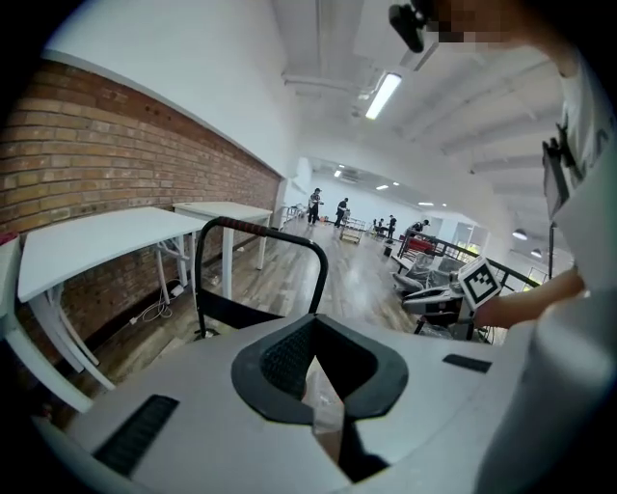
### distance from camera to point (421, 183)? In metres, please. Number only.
3.2

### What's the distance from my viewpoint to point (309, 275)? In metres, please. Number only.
2.0

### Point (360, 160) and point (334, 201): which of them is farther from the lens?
point (334, 201)

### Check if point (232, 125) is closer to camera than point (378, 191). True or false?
True.

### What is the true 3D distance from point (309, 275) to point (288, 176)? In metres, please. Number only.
2.6

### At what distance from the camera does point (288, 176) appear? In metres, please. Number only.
3.4

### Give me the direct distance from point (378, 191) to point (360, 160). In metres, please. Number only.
2.1

